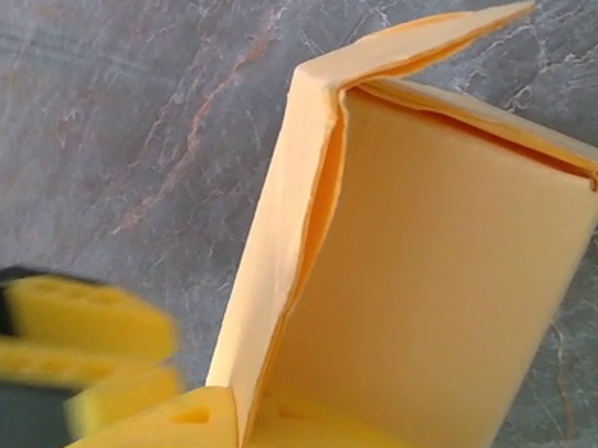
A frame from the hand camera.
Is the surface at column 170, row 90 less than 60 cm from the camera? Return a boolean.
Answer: True
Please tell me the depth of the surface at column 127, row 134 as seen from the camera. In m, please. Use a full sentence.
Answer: From the viewpoint of this photo, the surface at column 127, row 134 is 0.361 m away.
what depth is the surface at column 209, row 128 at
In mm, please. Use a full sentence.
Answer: From the viewpoint of this photo, the surface at column 209, row 128 is 298 mm away.
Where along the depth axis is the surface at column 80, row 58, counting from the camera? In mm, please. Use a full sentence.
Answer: From the viewpoint of this photo, the surface at column 80, row 58 is 423 mm away.
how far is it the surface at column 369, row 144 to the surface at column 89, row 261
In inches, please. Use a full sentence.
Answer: The estimated distance from the surface at column 89, row 261 to the surface at column 369, row 144 is 13.3 in.
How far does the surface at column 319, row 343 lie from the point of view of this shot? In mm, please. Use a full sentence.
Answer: In camera coordinates, the surface at column 319, row 343 has a depth of 100 mm.
